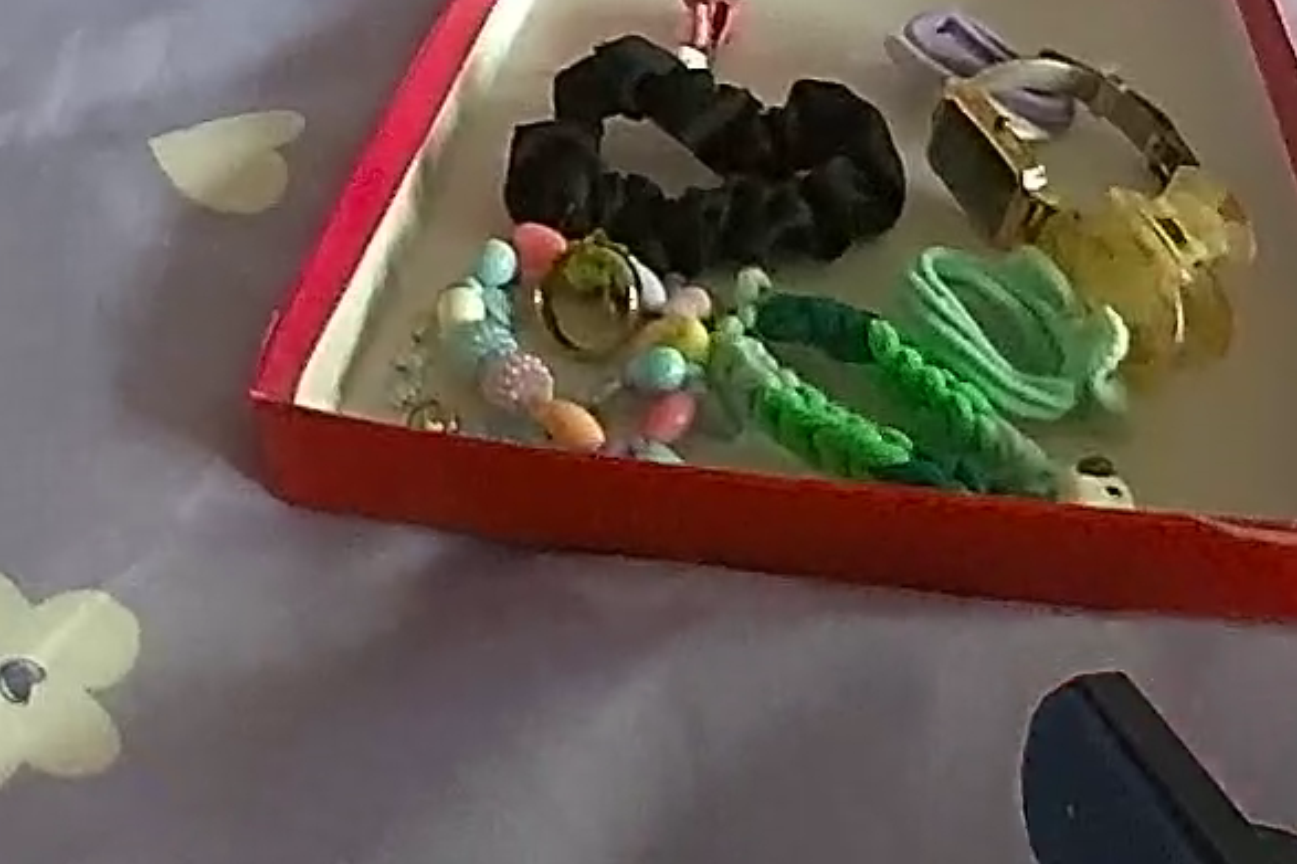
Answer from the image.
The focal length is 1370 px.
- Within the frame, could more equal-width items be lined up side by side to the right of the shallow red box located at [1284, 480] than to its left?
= no
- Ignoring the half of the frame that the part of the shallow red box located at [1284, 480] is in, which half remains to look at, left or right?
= left
